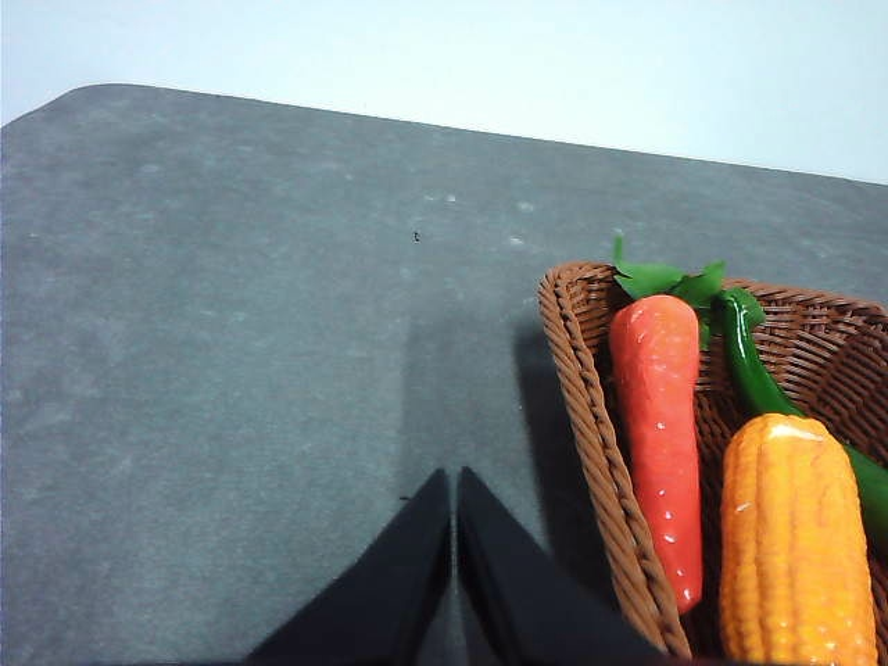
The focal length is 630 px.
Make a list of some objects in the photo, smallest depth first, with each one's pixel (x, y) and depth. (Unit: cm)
1. yellow corn: [795, 584]; 19.2 cm
2. red carrot: [654, 342]; 28.3 cm
3. green chili pepper: [740, 311]; 32.1 cm
4. brown wicker basket: [829, 353]; 34.9 cm

